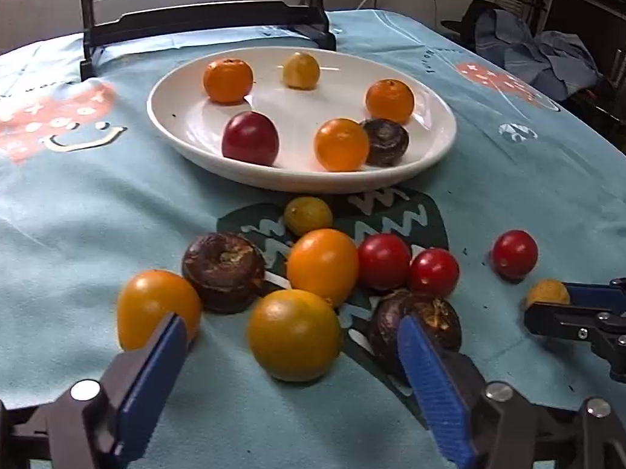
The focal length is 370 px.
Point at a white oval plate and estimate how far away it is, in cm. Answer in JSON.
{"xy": [182, 113], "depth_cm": 30.4}
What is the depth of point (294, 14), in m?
0.525
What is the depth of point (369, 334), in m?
0.163
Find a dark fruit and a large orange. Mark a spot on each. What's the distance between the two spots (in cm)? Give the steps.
Dark fruit: at (222, 266), depth ≈ 17.6 cm
Large orange: at (323, 260), depth ≈ 17.2 cm
Offset in the image plane ≈ 4.8 cm
Depth offset = 17.6 − 17.2 = 0.4 cm
Straight-line distance = √(offset in the image plane² + depth offset²) = √(4.8² + 0.4²) = 4.8 cm
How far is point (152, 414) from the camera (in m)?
0.077
